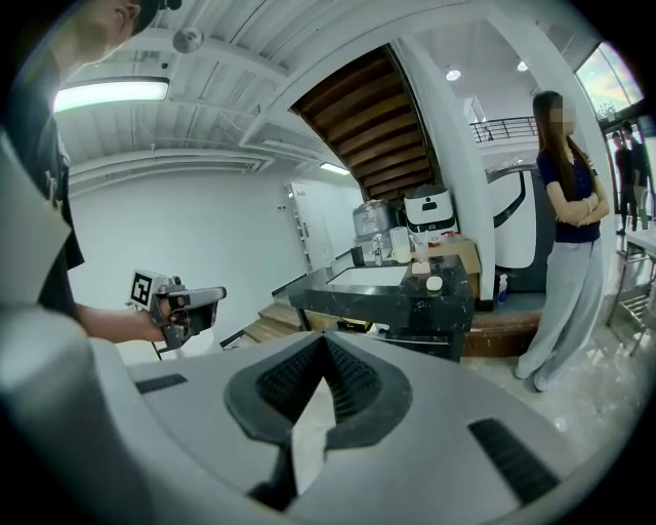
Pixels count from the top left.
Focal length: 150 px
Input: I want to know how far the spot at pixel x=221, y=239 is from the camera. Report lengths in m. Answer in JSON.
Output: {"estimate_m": 2.03}
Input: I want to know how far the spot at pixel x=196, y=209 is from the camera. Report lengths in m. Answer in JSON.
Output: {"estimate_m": 1.75}
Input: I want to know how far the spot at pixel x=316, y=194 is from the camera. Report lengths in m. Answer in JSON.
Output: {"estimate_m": 3.69}
